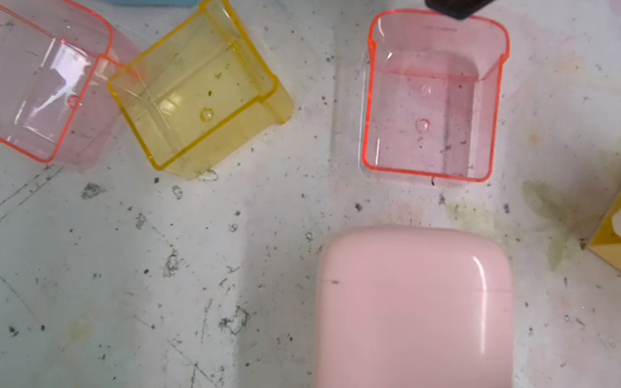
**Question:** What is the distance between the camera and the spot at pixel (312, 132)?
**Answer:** about 0.201 m

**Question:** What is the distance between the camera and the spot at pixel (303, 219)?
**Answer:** about 0.196 m

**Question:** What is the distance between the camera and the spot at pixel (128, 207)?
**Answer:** about 0.210 m

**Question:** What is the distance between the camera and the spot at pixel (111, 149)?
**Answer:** about 0.215 m

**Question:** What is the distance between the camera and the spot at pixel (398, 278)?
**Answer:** about 0.109 m

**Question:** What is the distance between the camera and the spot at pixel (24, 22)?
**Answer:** about 0.229 m

